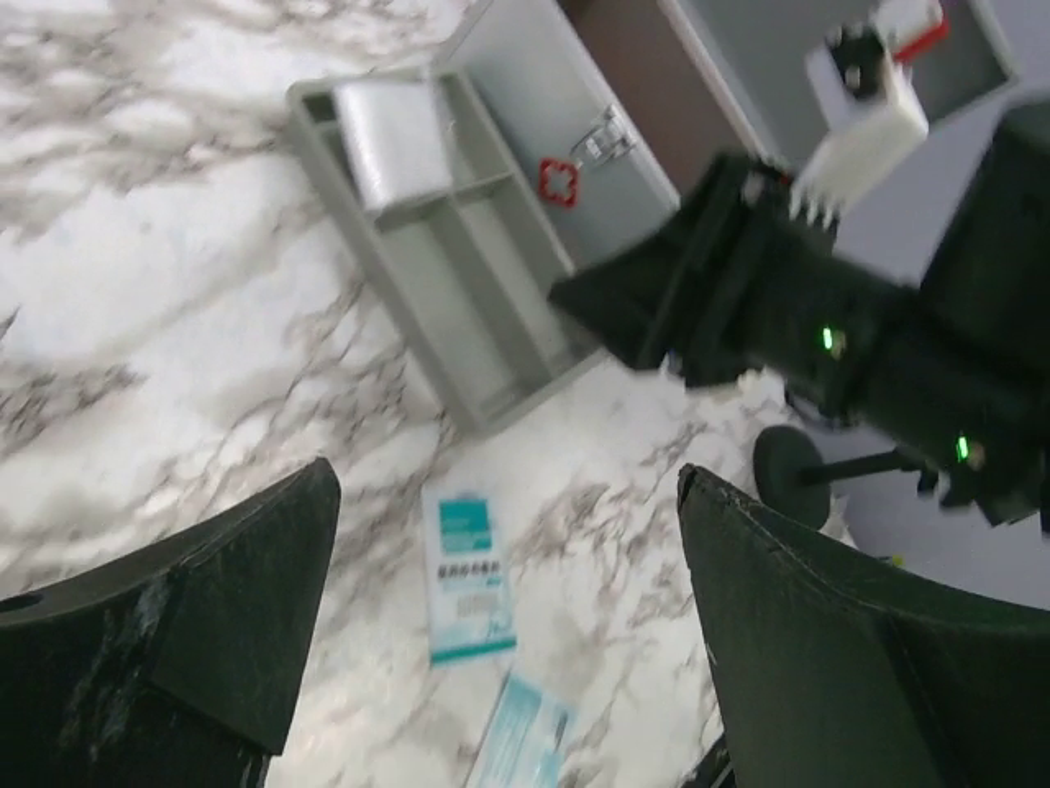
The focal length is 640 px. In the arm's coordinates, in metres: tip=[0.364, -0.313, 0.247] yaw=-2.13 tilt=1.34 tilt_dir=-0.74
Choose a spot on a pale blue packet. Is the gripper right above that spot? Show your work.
Pale blue packet: at (530, 726)
Going straight down, the gripper lands at: (243, 586)
Gap right in the image ≈ 0.177 m
Gap up in the image ≈ -0.068 m
Image right, in the arm's axes = (cos(yaw), sin(yaw)) = (cos(-2.13), sin(-2.13)) = (-0.531, -0.848)
Image up, in the arm's axes = (-sin(yaw), cos(yaw)) = (0.848, -0.531)
Move = gap right × image right + gap up × image up = 0.177 × (-0.531, -0.848) + (-0.068) × (0.848, -0.531) = (-0.152, -0.114) m
New position = tip + move = (0.364, -0.313) + (-0.152, -0.114) = (0.212, -0.427) m
Distance to move = √((-0.152)² + (-0.114)²) = 0.190 m
Lined up (within 0.02 m)? 0.190 ≥ 0.02, so no
